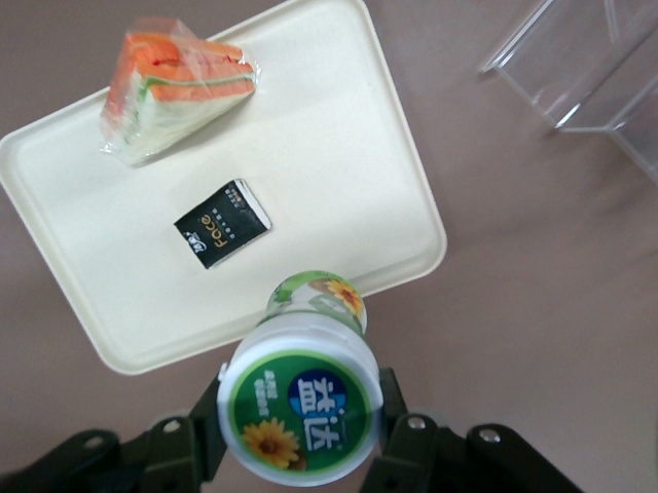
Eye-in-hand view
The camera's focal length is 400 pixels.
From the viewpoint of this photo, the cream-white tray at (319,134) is 36cm away.
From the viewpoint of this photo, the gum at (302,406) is 12cm away.
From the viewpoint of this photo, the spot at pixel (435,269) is 39cm away.
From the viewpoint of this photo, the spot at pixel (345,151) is 36cm away.
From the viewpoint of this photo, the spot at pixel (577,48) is 33cm away.
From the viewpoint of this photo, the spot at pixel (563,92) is 34cm away.
